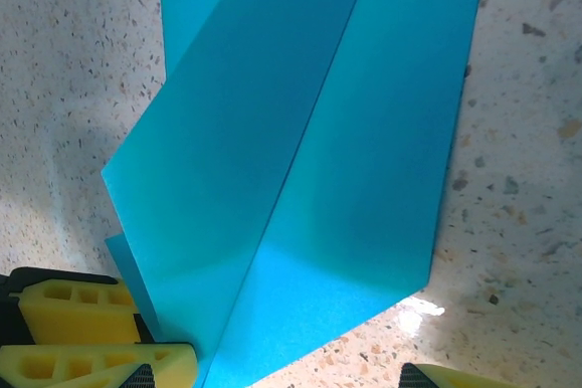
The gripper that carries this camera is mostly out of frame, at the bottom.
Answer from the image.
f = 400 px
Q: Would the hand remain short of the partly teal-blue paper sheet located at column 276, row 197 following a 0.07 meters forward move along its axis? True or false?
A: false
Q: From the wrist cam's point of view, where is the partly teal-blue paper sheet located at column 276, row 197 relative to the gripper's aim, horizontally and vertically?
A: 0.000 meters right / 0.032 meters up
